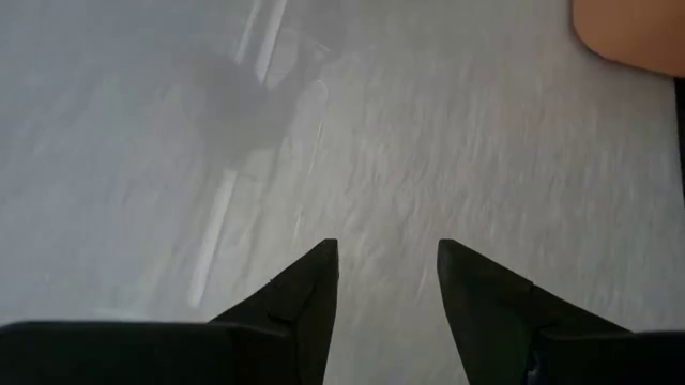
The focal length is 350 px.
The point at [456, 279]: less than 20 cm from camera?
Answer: Yes
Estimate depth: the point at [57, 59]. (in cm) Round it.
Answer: 27
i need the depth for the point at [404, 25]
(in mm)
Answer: 319
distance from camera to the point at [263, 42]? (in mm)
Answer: 298
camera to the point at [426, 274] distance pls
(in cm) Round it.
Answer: 26
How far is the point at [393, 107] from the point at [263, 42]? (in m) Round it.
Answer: 0.13
